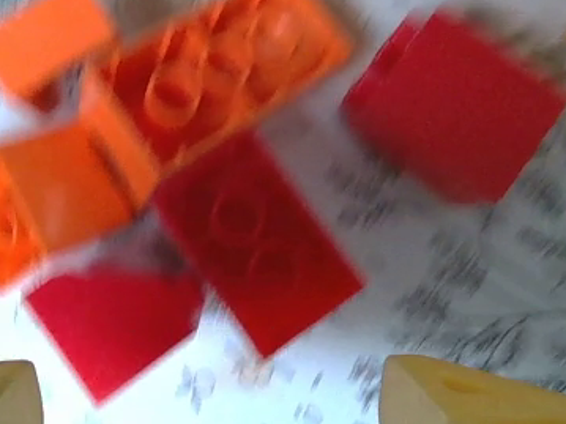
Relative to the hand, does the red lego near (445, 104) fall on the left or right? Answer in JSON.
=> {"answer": "right"}
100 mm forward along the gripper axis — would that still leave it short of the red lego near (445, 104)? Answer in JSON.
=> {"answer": false}
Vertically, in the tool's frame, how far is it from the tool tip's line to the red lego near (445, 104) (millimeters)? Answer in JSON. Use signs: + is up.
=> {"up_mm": 21}
